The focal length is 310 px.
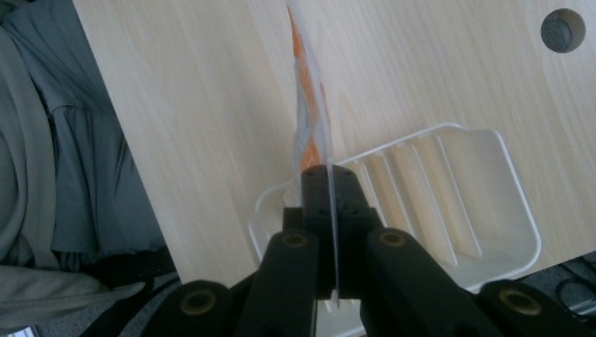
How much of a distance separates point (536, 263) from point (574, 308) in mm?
982

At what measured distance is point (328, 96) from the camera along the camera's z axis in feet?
1.153

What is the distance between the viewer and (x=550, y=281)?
1015 millimetres

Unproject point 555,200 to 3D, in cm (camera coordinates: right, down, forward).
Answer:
(30.0, 3.7, 35.2)

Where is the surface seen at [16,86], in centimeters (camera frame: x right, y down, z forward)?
(-34.6, -10.1, 37.4)

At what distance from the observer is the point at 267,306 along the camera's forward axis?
5.3cm

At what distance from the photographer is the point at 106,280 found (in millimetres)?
500

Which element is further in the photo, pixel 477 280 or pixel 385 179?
pixel 385 179

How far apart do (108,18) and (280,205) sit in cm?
29.4

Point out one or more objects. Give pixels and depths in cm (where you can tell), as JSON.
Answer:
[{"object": "tray", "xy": [456, 190], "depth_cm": 33.8}, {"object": "pouch", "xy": [309, 120]}]

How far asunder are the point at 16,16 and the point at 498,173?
2.040 feet

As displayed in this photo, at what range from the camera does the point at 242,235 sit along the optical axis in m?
0.357

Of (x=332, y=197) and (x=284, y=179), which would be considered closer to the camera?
(x=332, y=197)

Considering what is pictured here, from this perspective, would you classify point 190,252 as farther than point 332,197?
Yes

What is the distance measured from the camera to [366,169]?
34.6cm

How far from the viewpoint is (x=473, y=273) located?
28.7 centimetres

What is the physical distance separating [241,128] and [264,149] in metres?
0.037

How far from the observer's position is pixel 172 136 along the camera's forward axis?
355 mm
